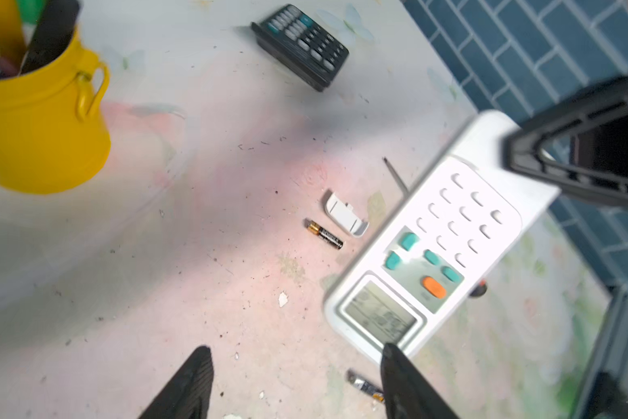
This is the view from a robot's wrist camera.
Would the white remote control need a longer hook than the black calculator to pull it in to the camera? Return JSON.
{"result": "no"}
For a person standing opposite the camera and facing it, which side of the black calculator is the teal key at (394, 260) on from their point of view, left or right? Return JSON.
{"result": "left"}
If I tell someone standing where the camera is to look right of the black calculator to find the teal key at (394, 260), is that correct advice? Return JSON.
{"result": "yes"}
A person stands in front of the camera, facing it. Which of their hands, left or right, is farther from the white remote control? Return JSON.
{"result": "right"}
